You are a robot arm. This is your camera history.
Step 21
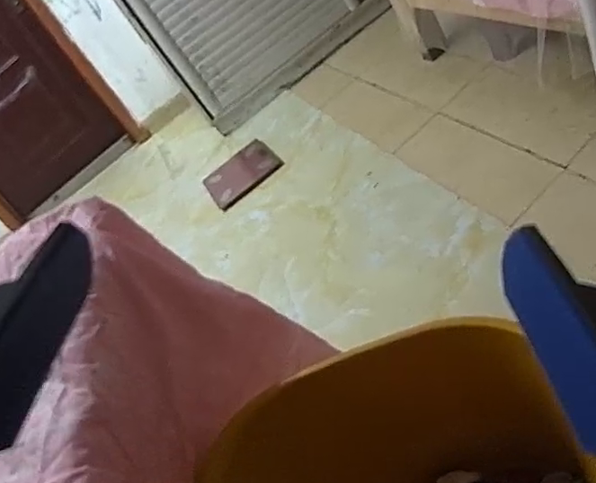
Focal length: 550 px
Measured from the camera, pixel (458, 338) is 30.4 centimetres away.
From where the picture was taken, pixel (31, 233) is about 39.0 centimetres away.
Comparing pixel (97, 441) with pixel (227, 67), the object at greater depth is pixel (227, 67).
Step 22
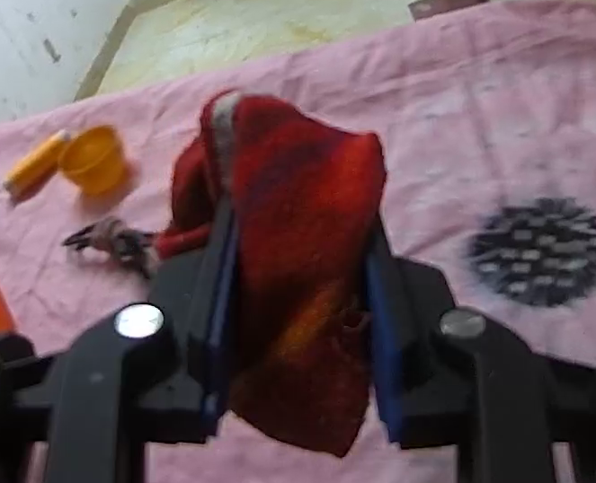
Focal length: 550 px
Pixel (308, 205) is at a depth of 10.8 centimetres.
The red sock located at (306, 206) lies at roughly 10.8 centimetres from the camera.
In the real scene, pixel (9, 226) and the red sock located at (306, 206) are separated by 27.2 centimetres, point to point.
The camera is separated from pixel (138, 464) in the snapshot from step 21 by 25.1 centimetres.
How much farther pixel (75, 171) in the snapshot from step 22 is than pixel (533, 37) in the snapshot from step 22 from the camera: 6.4 centimetres.
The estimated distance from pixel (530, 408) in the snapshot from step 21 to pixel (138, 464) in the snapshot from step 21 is 23.7 centimetres.
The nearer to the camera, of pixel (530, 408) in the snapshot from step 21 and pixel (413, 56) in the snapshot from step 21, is pixel (530, 408) in the snapshot from step 21.
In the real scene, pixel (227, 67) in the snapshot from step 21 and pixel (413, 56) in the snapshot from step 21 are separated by 73.1 centimetres, point to point.
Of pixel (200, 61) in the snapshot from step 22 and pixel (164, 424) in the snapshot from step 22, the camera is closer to pixel (164, 424) in the snapshot from step 22.
